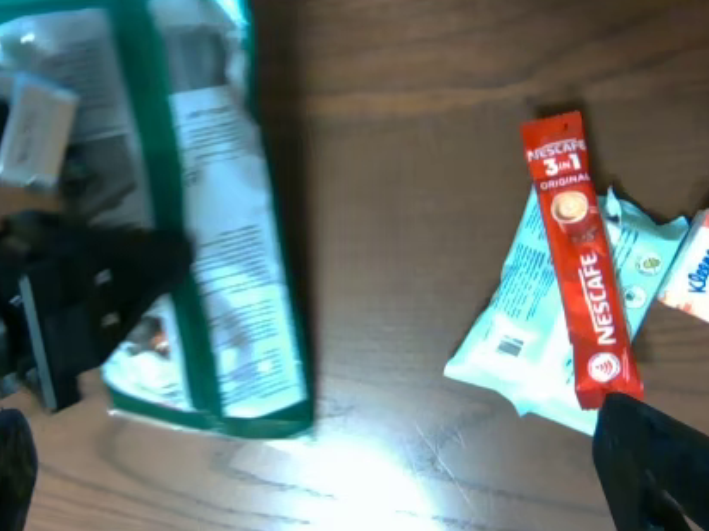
The distance between the lens and the spot at [508, 354] is 0.32 m.
Going straight from the spot at [343, 103] to the spot at [508, 354] covers 0.19 m.
In the depth comparison of the spot at [343, 103] and the spot at [43, 64], the closer one is the spot at [43, 64].
The spot at [365, 45] has a depth from the camera of 0.36 m.
Checking the spot at [253, 200] against the spot at [291, 143], the one with less depth is the spot at [253, 200].
The distance between the lens and the spot at [422, 158] is 0.35 m.
